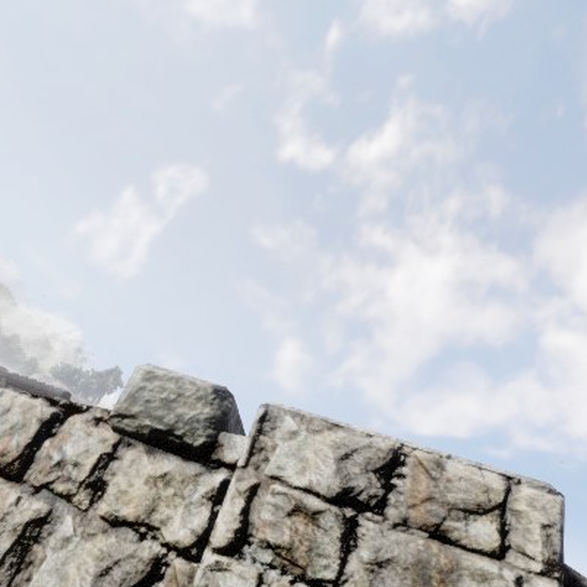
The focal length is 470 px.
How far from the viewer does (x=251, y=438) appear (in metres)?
2.07

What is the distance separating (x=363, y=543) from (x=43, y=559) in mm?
1592

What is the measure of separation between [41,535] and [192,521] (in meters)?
0.79

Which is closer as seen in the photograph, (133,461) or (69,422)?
(133,461)

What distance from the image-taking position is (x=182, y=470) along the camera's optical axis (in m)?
2.37

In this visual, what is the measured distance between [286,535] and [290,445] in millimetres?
375

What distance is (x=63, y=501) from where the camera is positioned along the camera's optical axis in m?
2.29

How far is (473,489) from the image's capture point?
73.8 inches

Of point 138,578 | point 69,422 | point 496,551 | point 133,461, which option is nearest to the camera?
point 496,551

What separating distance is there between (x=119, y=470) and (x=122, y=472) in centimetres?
2

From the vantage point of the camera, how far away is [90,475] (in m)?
2.37

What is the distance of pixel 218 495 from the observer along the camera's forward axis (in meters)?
2.27

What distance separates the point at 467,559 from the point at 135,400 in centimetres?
184

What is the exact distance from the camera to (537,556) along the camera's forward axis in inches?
67.2

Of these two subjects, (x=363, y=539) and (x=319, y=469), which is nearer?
(x=363, y=539)

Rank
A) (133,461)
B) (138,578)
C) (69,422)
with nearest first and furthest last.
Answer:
1. (138,578)
2. (133,461)
3. (69,422)

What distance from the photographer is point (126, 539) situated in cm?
215

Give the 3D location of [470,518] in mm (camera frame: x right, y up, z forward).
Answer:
(687, -899, 1801)

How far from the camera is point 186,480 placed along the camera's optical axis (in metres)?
2.33

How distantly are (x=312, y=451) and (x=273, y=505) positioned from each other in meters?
0.29

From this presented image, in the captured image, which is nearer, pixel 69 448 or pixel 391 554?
pixel 391 554

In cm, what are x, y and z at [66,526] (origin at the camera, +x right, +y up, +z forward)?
(-117, -121, 220)

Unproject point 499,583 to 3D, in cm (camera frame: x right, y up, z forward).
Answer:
(74, -107, 165)
